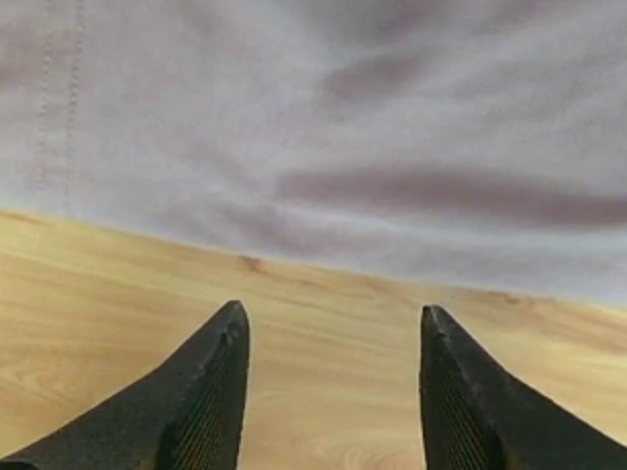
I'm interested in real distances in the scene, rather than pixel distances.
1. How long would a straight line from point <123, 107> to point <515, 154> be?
9.6 cm
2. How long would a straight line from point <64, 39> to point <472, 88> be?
9.4 cm
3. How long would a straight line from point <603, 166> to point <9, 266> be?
17.1 cm
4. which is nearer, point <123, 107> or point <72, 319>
point <123, 107>
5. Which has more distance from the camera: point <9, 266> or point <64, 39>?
point <9, 266>
